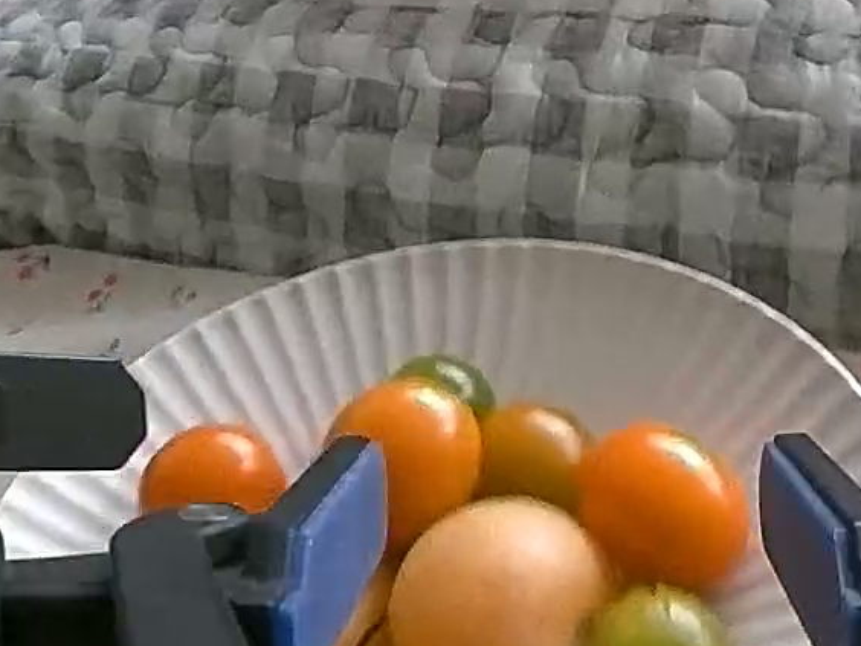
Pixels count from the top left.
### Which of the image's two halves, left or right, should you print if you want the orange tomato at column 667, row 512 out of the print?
left

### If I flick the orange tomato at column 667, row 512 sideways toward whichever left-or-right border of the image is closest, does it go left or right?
right

